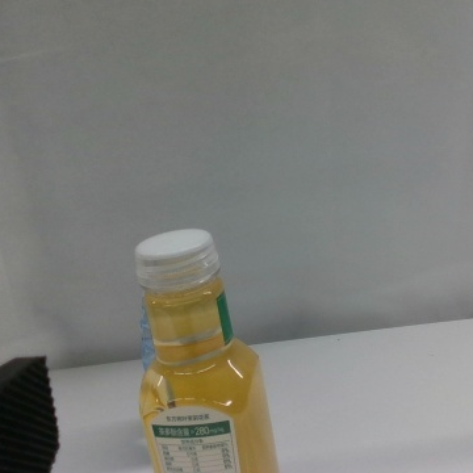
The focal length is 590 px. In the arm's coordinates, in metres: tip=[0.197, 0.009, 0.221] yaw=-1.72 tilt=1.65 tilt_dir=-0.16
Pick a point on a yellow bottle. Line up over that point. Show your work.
Yellow bottle: pixel (199, 381)
Going straight down, the gripper lands: below the picture
Error right in the picture ≈ -0.053 m
Error up in the picture ≈ 0.154 m
Picture right, in the arm's axes = (cos(yaw), sin(yaw)) = (cos(-1.72), sin(-1.72)) = (-0.149, -0.989)
Picture up, in the arm's axes = (-sin(yaw), cos(yaw)) = (0.989, -0.149)
Move = error right × picture right + error up × picture up = -0.053 × (-0.149, -0.989) + 0.154 × (0.989, -0.149) = (0.160, 0.029) m
Target = tip + move = (0.197, 0.009) + (0.160, 0.029) = (0.357, 0.038) m
Length of the move = √(0.160² + 0.029²) = 0.163 m
Already lined up (within 0.02 m)? 0.163 ≥ 0.02, so no
